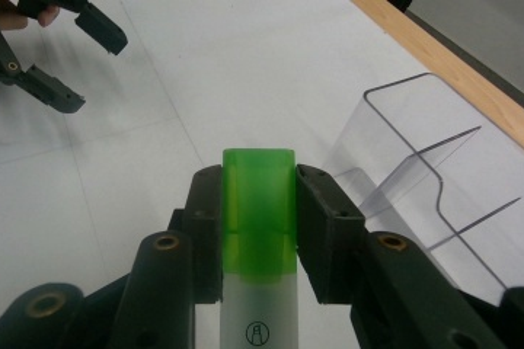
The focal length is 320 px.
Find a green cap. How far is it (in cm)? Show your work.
Location: (258, 169)
Edges: (259, 150), (259, 281)
Size in the image = 281 − 150 = 131 px
Actual size ≈ 3.4 cm
Distance from the camera = focal length × actual size ÷ size in the image = 320 × 3.4 ÷ 131 = 8.3 cm
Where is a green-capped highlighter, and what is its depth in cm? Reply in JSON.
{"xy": [259, 288], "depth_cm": 7.9}
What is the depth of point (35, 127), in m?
0.259
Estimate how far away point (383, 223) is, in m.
0.191
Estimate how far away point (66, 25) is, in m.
0.333
